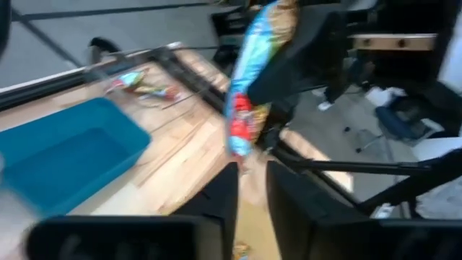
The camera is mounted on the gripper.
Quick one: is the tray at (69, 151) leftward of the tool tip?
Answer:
Yes
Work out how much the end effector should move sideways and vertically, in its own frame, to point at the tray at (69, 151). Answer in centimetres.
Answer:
Go 28.6 cm left and 10.8 cm down.
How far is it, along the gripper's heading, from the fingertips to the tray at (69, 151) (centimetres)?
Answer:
About 25.9 cm along the axis.
